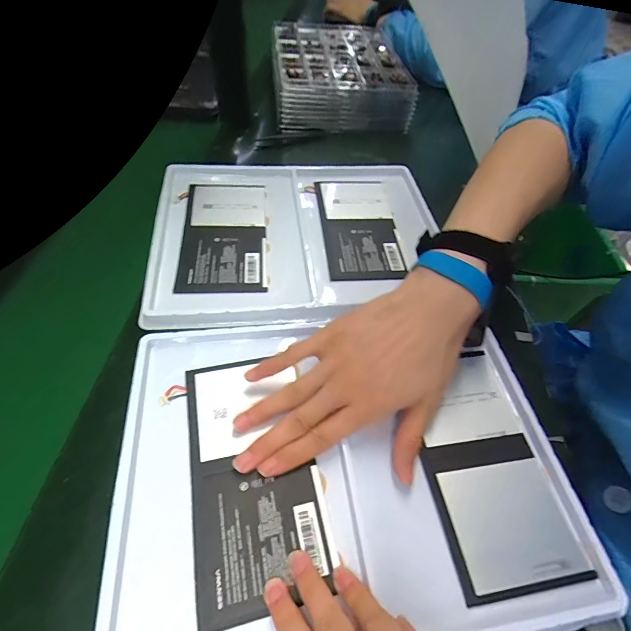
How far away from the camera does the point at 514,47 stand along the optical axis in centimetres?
34.8

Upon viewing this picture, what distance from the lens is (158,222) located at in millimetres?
401

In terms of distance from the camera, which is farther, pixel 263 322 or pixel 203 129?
pixel 203 129

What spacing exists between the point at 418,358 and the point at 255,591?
0.590 feet

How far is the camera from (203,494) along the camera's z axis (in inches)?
9.93

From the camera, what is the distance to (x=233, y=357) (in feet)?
1.088

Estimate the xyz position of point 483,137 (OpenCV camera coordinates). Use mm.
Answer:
(212, -224, 456)

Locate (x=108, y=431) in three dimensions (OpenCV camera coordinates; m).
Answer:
(-0.156, 0.088, 0.273)

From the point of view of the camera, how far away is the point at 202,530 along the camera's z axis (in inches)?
9.43

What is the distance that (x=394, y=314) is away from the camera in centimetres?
25.9

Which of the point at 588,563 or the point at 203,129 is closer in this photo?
the point at 588,563

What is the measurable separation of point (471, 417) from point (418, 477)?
70 millimetres

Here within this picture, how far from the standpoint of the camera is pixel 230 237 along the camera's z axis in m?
0.398

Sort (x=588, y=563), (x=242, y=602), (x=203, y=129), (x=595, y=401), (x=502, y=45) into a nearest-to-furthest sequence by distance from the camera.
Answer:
(x=242, y=602) → (x=588, y=563) → (x=595, y=401) → (x=502, y=45) → (x=203, y=129)

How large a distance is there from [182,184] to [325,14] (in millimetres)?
667

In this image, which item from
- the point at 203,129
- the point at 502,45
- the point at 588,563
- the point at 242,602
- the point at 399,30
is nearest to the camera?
the point at 242,602

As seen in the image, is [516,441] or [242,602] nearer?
[242,602]

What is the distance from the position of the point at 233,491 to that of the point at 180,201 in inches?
12.85

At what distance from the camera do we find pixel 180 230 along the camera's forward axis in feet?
1.307

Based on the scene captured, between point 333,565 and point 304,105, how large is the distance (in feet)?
1.820

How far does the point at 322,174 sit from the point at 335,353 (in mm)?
293

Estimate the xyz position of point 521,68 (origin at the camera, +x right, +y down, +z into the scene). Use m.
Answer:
(0.211, -0.252, 0.369)

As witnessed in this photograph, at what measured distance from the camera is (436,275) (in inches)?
9.96
